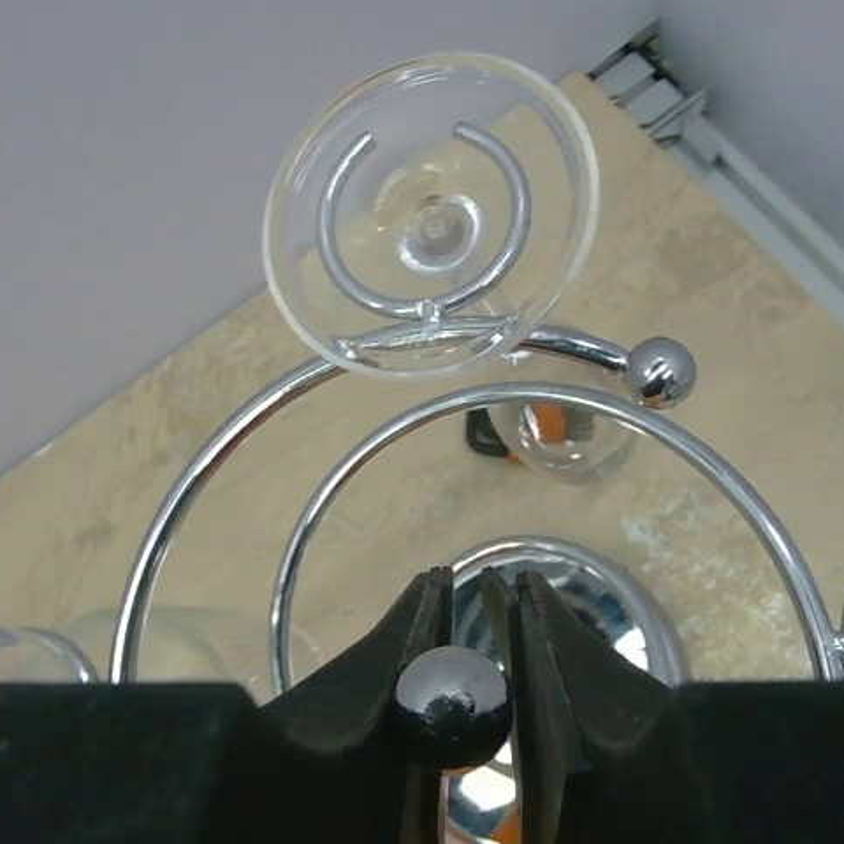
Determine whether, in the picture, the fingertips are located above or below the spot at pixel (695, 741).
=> above
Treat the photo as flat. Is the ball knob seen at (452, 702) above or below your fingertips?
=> below
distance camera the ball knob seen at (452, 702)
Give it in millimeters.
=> 88
